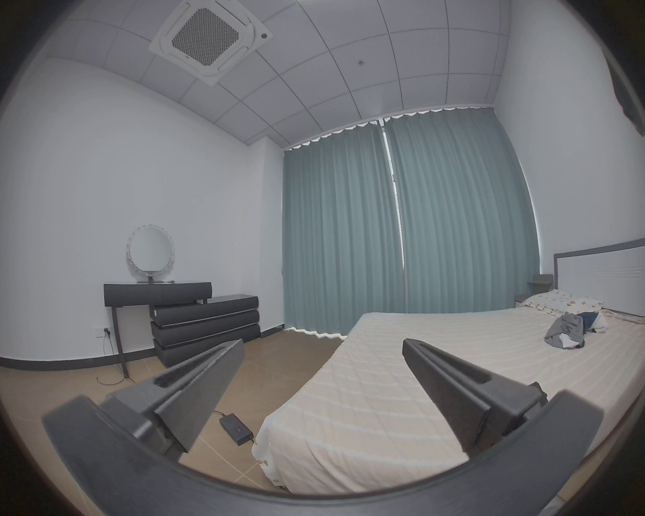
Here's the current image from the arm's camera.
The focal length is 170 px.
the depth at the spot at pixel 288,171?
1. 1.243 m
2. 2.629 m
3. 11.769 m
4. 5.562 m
2
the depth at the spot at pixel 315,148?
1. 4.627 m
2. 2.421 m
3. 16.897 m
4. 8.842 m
2
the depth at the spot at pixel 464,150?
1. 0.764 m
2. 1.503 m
2
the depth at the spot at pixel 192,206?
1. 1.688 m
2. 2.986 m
1
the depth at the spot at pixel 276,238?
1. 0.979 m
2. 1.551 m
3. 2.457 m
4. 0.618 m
3
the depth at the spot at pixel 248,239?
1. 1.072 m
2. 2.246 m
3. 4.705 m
2
